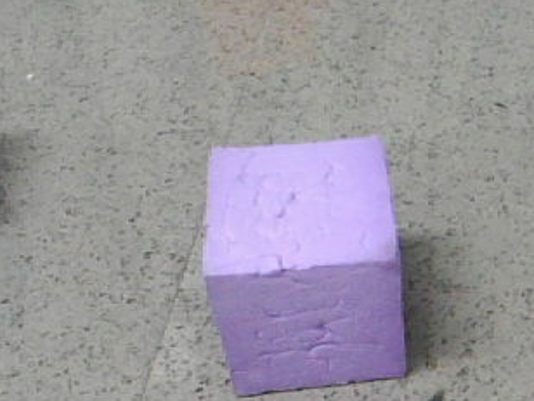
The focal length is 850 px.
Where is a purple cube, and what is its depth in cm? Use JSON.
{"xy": [302, 250], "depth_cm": 25.4}
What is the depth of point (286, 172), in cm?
27.8
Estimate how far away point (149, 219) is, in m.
0.353
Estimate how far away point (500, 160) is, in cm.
37.0
